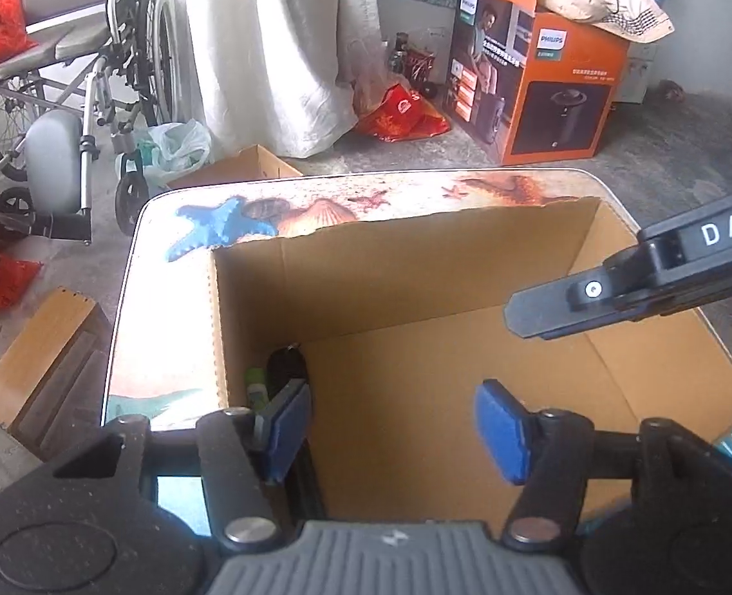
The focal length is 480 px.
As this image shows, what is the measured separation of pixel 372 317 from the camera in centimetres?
40.8

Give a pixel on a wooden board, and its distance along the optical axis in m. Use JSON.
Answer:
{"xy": [42, 354], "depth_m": 0.705}

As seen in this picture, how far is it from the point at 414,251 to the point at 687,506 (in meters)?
0.319

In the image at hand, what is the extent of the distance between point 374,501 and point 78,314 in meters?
0.704

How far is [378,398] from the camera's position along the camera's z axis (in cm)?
37.3

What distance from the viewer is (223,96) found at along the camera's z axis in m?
1.193

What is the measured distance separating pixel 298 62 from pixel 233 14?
22.3cm

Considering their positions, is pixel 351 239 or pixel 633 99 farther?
pixel 633 99

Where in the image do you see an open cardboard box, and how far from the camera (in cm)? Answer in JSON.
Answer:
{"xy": [518, 251], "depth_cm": 39.9}

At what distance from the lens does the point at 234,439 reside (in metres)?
0.092

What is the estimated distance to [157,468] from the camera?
87 mm

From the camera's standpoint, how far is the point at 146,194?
120.5 cm

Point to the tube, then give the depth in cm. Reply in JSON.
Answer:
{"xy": [257, 386], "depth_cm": 35.5}

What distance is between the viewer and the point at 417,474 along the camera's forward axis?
33.0cm

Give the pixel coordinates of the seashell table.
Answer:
[325,212]

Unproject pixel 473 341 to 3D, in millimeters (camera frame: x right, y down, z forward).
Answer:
(94, 39, 415)

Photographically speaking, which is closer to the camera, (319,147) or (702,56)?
(319,147)

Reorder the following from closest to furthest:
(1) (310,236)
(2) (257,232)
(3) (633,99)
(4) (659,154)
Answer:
(1) (310,236) → (2) (257,232) → (4) (659,154) → (3) (633,99)

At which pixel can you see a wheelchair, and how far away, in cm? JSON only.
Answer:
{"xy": [67, 51], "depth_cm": 89.6}

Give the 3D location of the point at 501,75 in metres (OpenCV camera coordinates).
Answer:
(0.423, -0.700, 1.369)

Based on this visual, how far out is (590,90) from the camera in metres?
1.364

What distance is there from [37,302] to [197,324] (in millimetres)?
923
